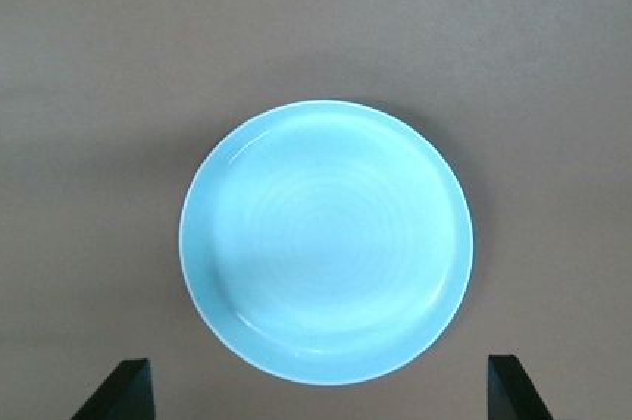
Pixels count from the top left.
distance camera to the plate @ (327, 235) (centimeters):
38.1
